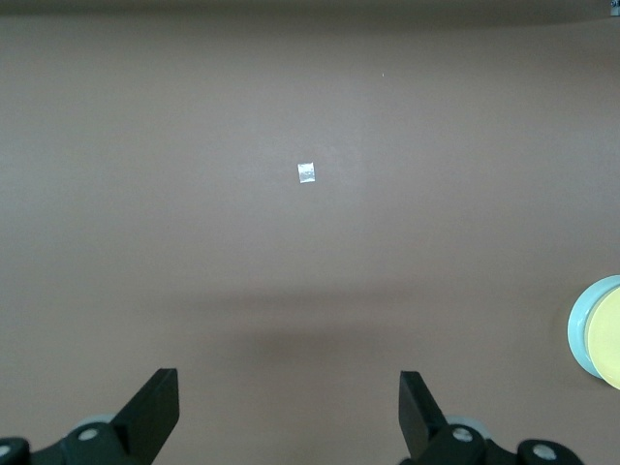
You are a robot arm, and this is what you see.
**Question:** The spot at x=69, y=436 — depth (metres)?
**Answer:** Around 0.105 m.

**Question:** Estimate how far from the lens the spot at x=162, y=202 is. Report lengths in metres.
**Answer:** Around 0.592 m.

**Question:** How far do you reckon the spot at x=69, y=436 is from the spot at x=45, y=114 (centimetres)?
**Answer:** Around 63.9 cm.

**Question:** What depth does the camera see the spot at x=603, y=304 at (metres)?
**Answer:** Around 0.583 m.

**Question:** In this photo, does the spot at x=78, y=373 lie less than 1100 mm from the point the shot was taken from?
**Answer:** Yes.

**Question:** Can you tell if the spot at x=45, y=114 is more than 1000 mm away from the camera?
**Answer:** No.

